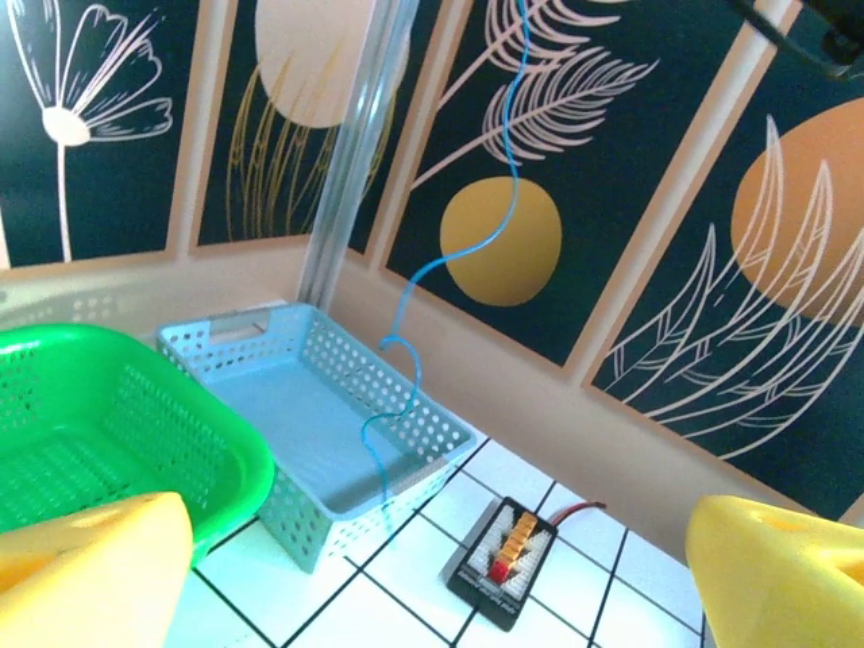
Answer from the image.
Using the wrist camera's axes, express the position of the light blue basket seen at (x=289, y=370) relative to the green basket seen at (x=103, y=424) as left/right, up/down and forward/back distances. right by 11.9 centimeters; up by 3.3 centimeters; forward by 20.0 centimeters
Is the width of the black connector board seen at (x=496, y=574) over 10 centimeters? Yes or no? no
To get to the black connector board seen at (x=496, y=574) in this view, which way must the light blue basket seen at (x=289, y=370) slide, left or right? right
